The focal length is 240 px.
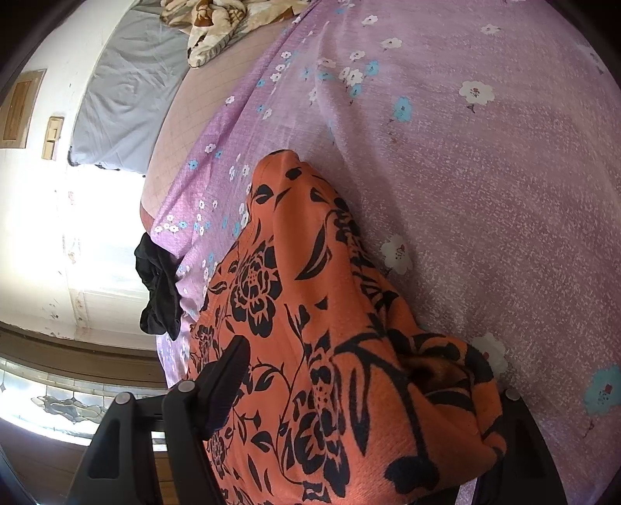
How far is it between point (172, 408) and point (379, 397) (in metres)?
0.070

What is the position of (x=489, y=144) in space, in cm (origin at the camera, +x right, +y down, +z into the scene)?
(8.8, -6.5, 8.3)

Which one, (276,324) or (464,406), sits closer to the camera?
(464,406)

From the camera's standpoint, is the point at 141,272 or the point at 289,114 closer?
the point at 289,114

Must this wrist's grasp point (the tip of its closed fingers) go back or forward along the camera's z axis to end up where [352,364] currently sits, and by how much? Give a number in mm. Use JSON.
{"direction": "back", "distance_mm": 56}

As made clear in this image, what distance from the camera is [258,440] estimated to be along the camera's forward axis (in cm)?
13.8

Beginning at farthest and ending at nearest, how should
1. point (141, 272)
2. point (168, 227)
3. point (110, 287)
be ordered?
point (110, 287) > point (141, 272) > point (168, 227)

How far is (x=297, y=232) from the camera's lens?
0.436ft

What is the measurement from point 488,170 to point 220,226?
385 millimetres

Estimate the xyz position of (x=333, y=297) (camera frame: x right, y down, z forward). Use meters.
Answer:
(0.008, 0.010, 0.100)

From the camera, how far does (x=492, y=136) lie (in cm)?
8.1

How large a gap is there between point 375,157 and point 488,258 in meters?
0.102

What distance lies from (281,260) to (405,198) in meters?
0.080

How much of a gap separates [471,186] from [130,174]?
947 millimetres

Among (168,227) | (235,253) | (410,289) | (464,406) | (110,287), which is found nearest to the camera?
(464,406)

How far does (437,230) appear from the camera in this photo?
110 millimetres

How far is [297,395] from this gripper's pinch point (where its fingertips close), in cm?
3.4

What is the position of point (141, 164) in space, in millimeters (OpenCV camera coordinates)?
(-515, -326, 518)

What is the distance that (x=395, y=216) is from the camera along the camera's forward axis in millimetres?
130

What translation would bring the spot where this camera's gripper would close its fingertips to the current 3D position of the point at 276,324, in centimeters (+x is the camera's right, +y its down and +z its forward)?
(-2.6, -0.3, 2.3)

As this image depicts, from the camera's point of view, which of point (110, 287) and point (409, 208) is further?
point (110, 287)

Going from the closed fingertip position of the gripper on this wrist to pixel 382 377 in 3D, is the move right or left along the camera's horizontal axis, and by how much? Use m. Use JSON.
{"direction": "right", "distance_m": 0.019}

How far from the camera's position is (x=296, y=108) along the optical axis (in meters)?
0.244

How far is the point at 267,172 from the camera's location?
7.36 inches

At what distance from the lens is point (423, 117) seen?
0.119m

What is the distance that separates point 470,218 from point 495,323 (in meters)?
0.050

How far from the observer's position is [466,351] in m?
0.073
